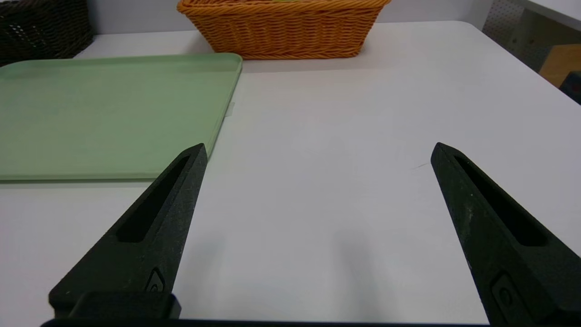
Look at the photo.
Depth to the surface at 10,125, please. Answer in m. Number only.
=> 0.35
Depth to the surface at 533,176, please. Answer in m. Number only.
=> 0.25
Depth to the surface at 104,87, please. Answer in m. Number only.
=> 0.41
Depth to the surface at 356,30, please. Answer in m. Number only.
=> 0.41
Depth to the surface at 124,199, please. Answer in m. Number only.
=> 0.25
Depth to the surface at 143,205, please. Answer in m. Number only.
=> 0.08
